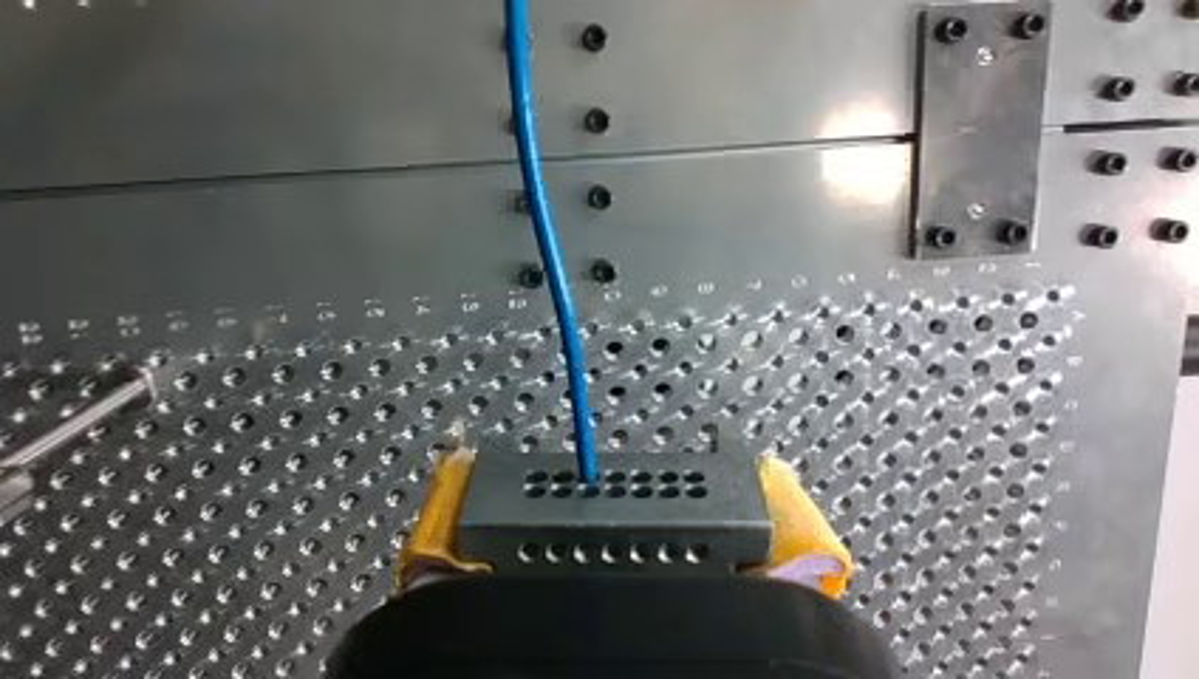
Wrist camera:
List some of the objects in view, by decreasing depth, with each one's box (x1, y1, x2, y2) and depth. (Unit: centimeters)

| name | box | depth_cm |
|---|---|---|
| black screw | [1151, 218, 1191, 243] | 36.1 |
| black screw | [1083, 226, 1120, 249] | 36.1 |
| black screw | [591, 260, 619, 283] | 35.5 |
| black screw | [998, 221, 1032, 246] | 35.4 |
| black screw | [517, 263, 546, 289] | 35.3 |
| black screw | [1092, 153, 1128, 175] | 35.3 |
| black screw | [928, 226, 959, 249] | 35.2 |
| silver metal rod | [0, 376, 153, 467] | 34.8 |
| black screw | [585, 184, 614, 209] | 34.7 |
| black screw | [1100, 76, 1137, 102] | 34.3 |
| black screw | [583, 108, 611, 133] | 33.9 |
| gray metal plate | [913, 3, 1052, 260] | 33.8 |
| black screw | [936, 17, 970, 42] | 33.2 |
| black screw | [580, 23, 608, 54] | 33.0 |
| gray metal plate | [0, 0, 1199, 190] | 32.8 |

